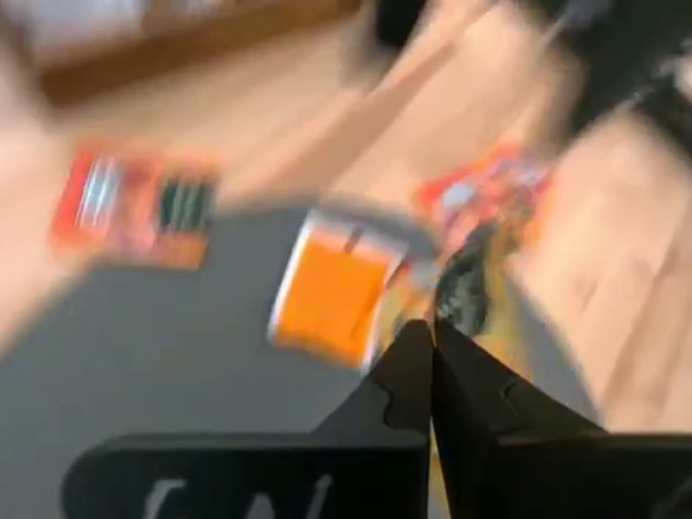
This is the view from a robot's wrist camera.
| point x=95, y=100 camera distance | 288 millimeters |
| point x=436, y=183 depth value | 348 millimeters |
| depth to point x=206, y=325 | 262 millimeters |
